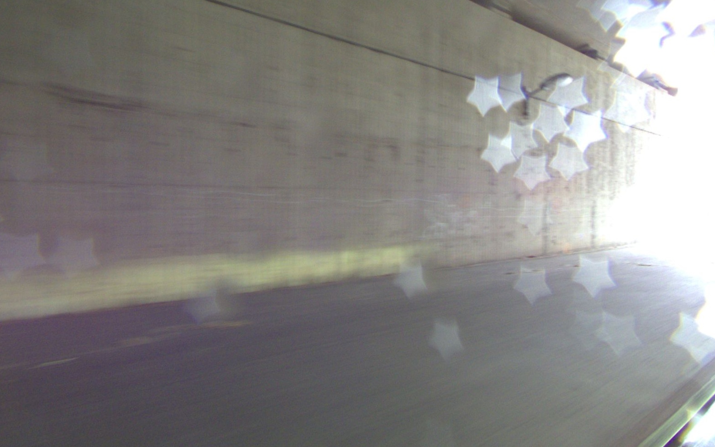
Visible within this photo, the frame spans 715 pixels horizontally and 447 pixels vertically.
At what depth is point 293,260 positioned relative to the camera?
22.7ft

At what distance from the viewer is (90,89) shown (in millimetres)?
5106

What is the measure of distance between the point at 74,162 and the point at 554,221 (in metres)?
10.8

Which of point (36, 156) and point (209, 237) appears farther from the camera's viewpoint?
point (209, 237)

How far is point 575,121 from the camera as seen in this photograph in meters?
12.4

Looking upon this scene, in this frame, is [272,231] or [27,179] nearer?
[27,179]

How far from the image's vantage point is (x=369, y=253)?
7870mm

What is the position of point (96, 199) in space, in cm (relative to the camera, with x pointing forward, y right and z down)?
(521, -296, -27)

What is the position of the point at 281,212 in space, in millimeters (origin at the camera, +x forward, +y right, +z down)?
(6748, -1128, -165)

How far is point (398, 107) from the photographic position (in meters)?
8.11

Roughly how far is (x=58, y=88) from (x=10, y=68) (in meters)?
0.43

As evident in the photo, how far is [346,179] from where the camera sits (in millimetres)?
7462

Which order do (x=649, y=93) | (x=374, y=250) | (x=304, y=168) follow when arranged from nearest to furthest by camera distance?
(x=304, y=168)
(x=374, y=250)
(x=649, y=93)

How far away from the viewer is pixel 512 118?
10.5 m

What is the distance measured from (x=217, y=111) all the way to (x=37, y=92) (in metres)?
1.95

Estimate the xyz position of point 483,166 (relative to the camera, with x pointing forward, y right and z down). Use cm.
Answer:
(980, 274, -120)

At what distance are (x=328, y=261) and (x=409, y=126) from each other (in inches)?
114

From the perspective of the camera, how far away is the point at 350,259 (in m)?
7.59

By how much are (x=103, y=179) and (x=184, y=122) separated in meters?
1.16

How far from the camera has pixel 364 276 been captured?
25.7 ft

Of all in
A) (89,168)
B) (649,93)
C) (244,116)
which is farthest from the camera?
(649,93)

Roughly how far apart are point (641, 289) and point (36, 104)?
8584mm

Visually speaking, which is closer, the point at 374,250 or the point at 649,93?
the point at 374,250
